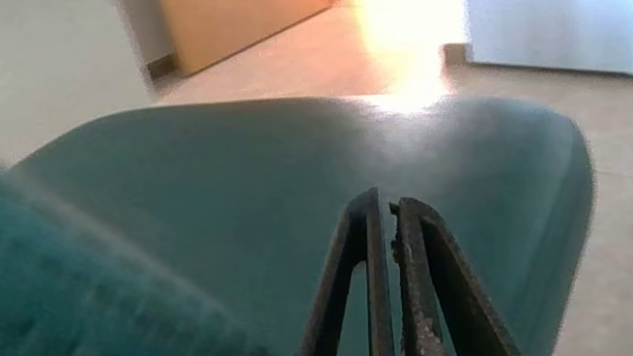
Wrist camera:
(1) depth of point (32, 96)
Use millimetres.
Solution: That's 1236 millimetres.
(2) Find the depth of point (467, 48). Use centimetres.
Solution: Its depth is about 216.8 centimetres.
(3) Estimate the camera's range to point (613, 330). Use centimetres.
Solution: 99.6 centimetres, roughly.
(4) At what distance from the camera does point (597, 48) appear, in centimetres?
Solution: 182.1 centimetres or so.
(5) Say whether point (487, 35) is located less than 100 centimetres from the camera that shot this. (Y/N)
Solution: N.
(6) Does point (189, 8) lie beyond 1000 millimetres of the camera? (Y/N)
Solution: Y.
